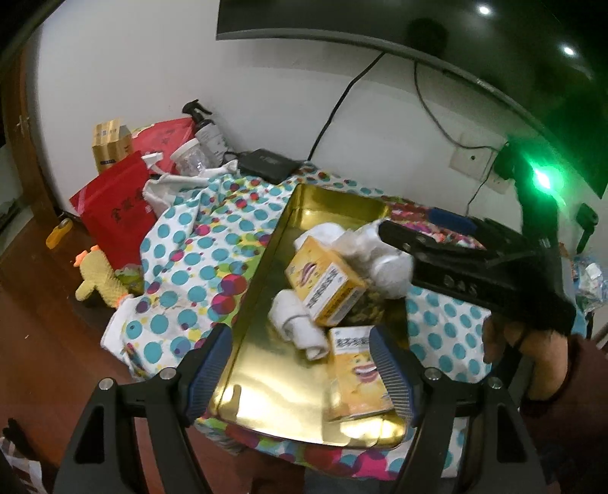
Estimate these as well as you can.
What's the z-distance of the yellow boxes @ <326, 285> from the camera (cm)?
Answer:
20.4 centimetres
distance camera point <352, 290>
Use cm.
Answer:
19.4 centimetres
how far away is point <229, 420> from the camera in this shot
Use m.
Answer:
0.166 metres
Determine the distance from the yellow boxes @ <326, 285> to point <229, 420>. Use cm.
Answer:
15.3 centimetres
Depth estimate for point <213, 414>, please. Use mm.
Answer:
169 millimetres
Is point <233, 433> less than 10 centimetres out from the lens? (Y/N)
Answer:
N
